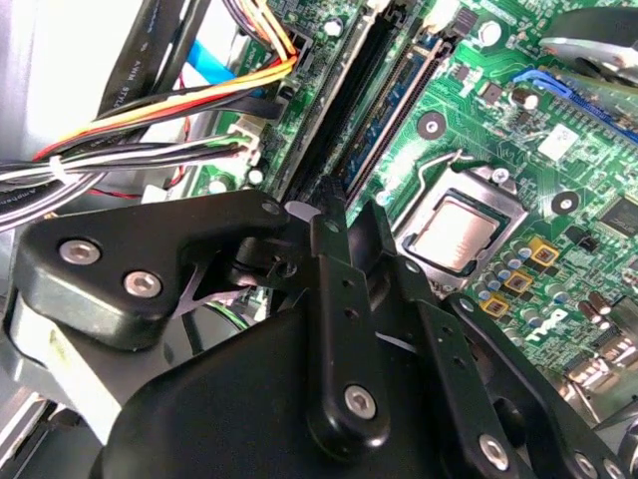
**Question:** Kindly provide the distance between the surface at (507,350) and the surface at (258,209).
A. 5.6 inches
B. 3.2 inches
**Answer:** B

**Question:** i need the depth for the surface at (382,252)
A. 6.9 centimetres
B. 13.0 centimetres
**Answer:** B

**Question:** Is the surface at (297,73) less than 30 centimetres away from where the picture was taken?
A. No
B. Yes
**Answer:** B

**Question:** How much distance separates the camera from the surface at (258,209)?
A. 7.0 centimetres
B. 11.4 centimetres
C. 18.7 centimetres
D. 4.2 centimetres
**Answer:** B

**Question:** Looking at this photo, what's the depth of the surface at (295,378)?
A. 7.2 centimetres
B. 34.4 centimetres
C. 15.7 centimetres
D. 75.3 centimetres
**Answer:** A

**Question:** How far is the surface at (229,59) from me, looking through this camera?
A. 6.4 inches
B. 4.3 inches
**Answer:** A

